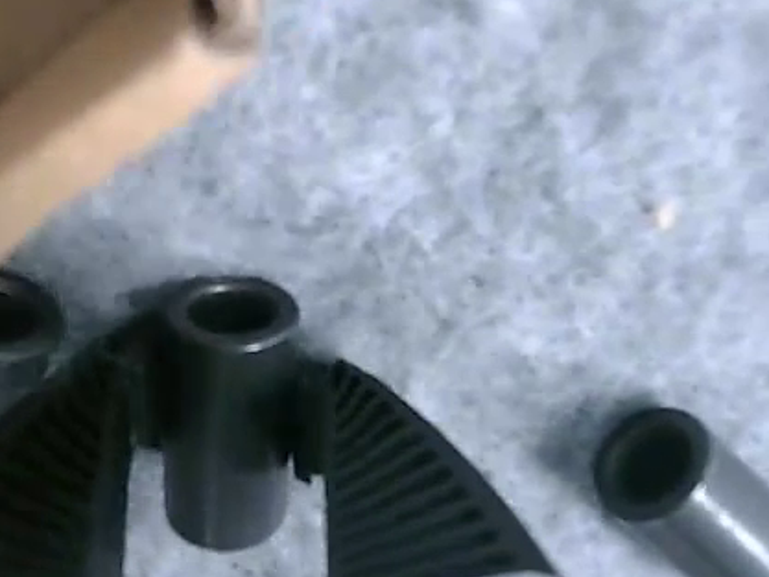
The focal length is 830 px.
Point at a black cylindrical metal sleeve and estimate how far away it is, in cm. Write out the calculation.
Position in the image: (672, 480)
Endpoints: (685, 572), (762, 482)
Span in the image = sqrt((762 - 685)^2 + (572 - 482)^2) = 118 px
True span ≈ 1.7 cm
Depth = focal length * true span / span in the image = 830 * 1.7 / 118 = 12.0 cm
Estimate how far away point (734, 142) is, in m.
0.103
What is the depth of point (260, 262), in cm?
11.2
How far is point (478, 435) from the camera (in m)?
0.122
